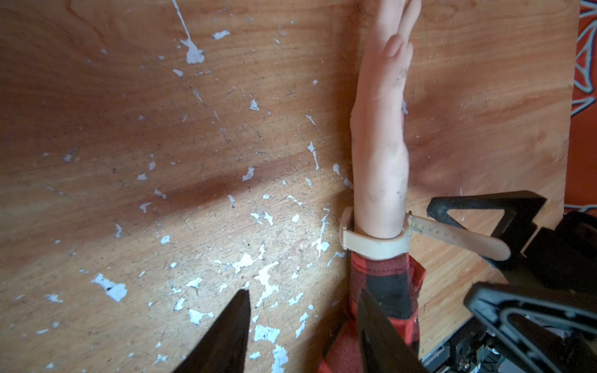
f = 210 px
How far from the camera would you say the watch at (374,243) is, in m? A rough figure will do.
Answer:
Depth: 0.16 metres.
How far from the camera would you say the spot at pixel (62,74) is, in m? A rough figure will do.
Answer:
Depth: 0.11 metres.
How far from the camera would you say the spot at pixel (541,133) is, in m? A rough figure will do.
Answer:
Depth: 0.31 metres.
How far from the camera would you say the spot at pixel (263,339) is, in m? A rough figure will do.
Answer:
Depth: 0.18 metres.
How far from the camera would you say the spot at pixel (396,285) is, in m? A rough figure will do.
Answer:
Depth: 0.17 metres.
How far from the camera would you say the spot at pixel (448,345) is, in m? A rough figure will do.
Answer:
Depth: 0.29 metres.
